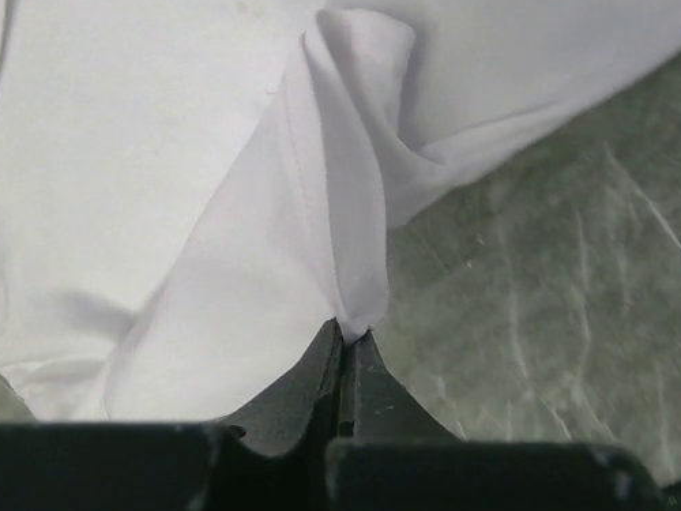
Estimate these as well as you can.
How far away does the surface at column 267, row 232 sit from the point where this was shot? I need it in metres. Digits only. 0.222
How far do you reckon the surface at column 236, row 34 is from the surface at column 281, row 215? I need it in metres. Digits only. 0.070
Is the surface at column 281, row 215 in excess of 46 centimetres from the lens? Nope
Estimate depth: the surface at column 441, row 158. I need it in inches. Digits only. 7.9
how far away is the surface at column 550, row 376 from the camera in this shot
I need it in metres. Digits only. 0.223
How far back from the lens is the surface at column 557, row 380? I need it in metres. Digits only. 0.223
